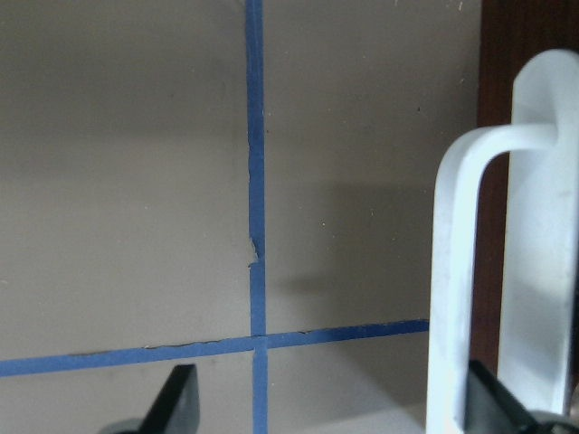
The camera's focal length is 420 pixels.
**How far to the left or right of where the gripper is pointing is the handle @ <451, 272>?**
Right 4.6 cm.

